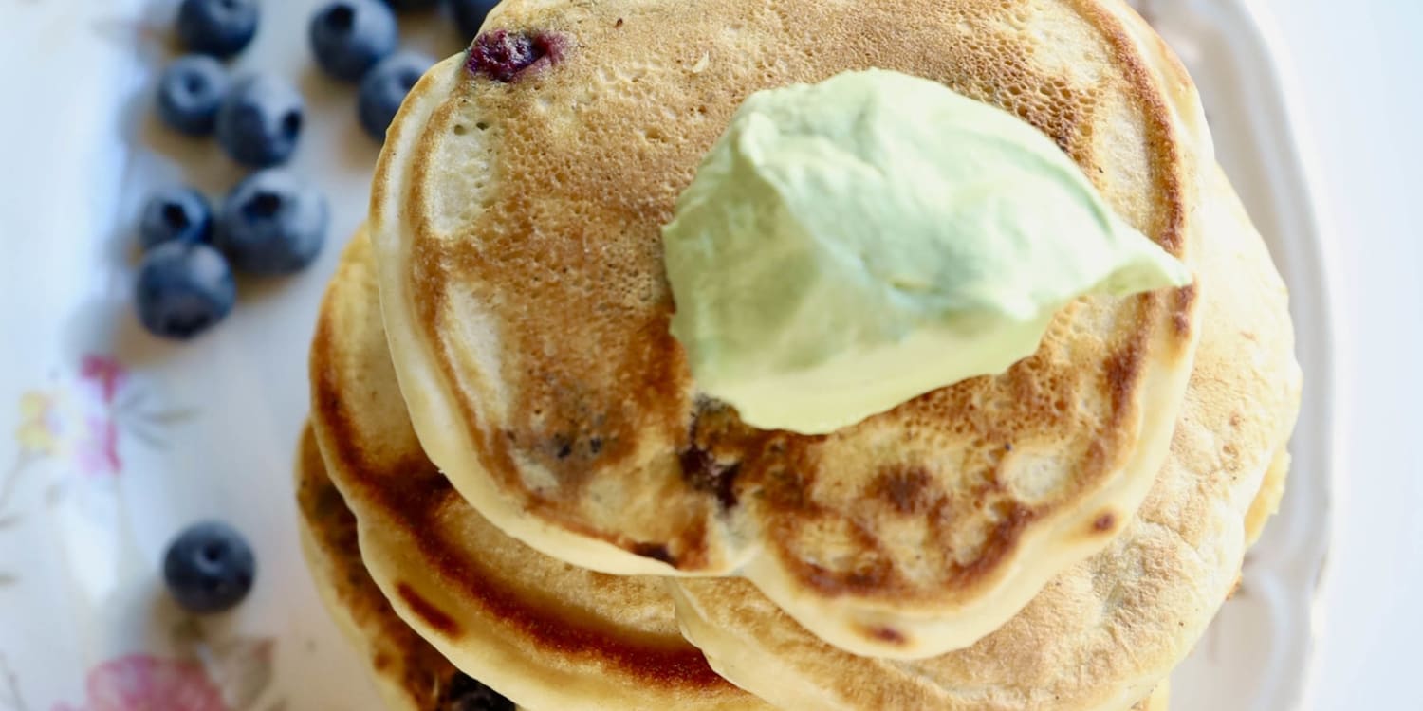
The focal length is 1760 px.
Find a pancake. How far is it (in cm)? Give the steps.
Location: (1266, 498)
Opposite edges: (1248, 543), (1286, 449)
Size in pixels = √((1286 − 1248)² + (543 − 449)²) = 101 px
Real size ≈ 1.3 cm
Depth = focal length × real size ÷ size in pixels = 1760 × 1.3 ÷ 101 = 22.7 cm
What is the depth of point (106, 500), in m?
0.245
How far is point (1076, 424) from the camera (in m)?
0.184
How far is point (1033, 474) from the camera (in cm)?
18.4
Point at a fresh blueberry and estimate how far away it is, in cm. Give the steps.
Location: (272, 224)
Opposite edges: (222, 249), (324, 198)
Size in pixels = √((324 − 222)² + (249 − 198)²) = 114 px
Real size ≈ 1.7 cm
Depth = focal length × real size ÷ size in pixels = 1760 × 1.7 ÷ 114 = 26.2 cm
